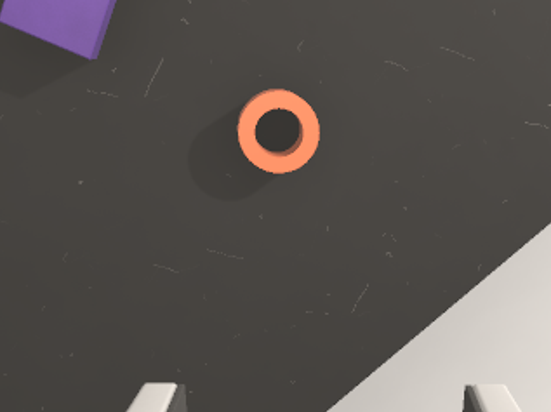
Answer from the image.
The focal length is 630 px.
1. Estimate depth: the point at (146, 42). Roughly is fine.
16 inches
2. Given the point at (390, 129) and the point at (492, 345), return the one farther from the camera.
the point at (492, 345)
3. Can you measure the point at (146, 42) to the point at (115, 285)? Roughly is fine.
7 inches
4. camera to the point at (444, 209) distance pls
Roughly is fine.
18 inches
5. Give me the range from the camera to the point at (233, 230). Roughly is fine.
18 inches
